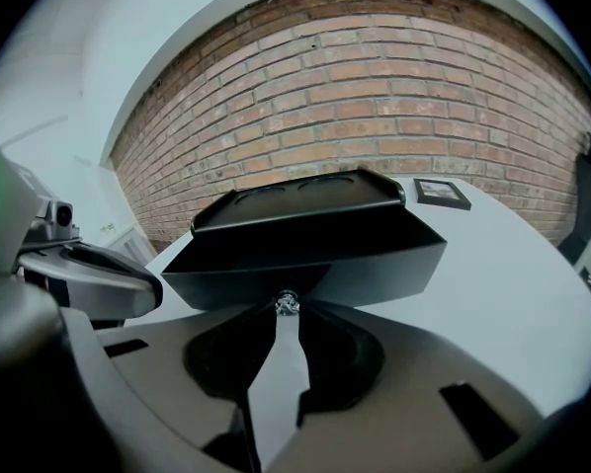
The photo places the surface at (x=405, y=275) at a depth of 0.11 m.
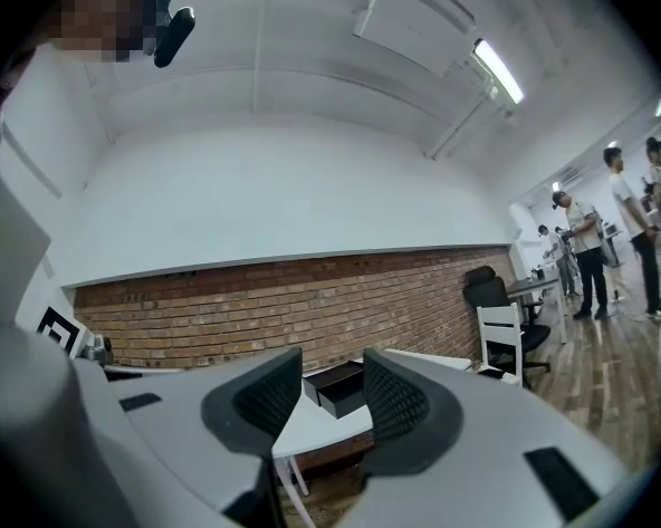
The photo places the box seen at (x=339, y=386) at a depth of 0.55 m.
